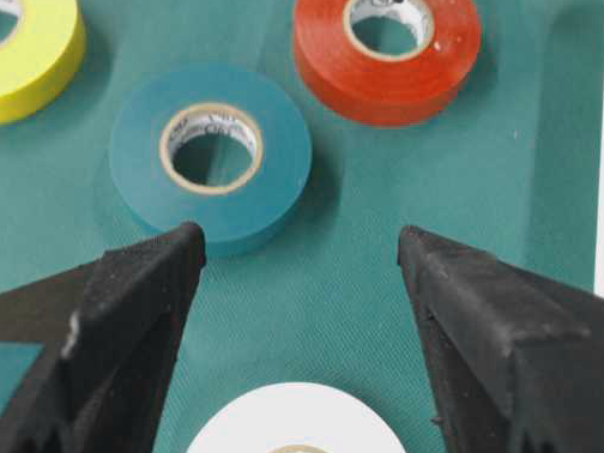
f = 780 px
**Question:** Pick the nearer of the spot at pixel (581, 379) and the spot at pixel (162, 119).
A) the spot at pixel (162, 119)
B) the spot at pixel (581, 379)
**Answer:** B

**Question:** Depth estimate for the teal tape seen at (138, 176), please.
A) 172mm
B) 428mm
C) 271mm
D) 109mm
**Answer:** C

**Question:** am i right that the red-orange tape seen at (324, 50) is further from camera than the spot at pixel (482, 303)
A) Yes
B) No
**Answer:** A

**Question:** I'd like the distance from the camera to the spot at pixel (469, 296).
A) 109mm
B) 191mm
C) 335mm
**Answer:** A

**Question:** I'd like the distance from the camera to the spot at pixel (566, 49).
A) 77mm
B) 158mm
C) 327mm
**Answer:** C

**Question:** Find the distance between the spot at pixel (275, 8) and the camera.
A) 325mm
B) 154mm
**Answer:** A

**Question:** the spot at pixel (580, 82) further than 200mm from cam
A) No
B) Yes
**Answer:** B

**Question:** How far is the spot at pixel (275, 8) from the red-orange tape seen at (324, 50)?
A) 29mm
B) 67mm
C) 44mm
D) 19mm
**Answer:** C

